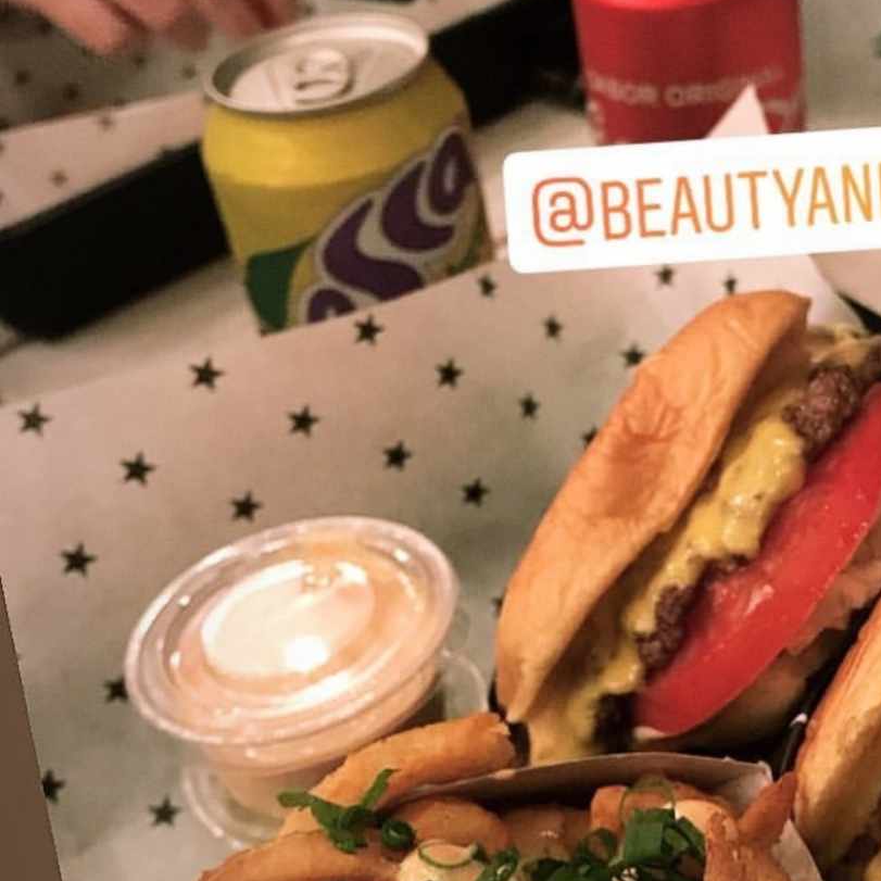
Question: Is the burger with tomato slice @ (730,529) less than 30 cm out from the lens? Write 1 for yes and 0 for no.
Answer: 0

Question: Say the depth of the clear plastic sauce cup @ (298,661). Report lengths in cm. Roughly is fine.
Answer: 44

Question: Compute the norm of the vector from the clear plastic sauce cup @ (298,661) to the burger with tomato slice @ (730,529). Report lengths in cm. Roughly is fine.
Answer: 10

